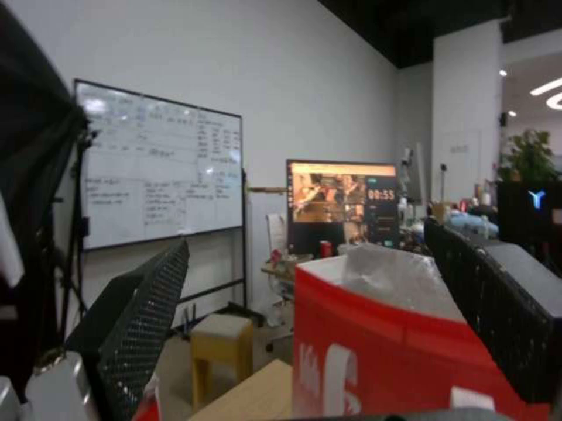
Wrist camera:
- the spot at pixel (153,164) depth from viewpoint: 2.2 meters
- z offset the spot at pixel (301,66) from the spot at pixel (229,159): 0.9 meters
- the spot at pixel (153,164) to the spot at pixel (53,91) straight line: 1.4 meters
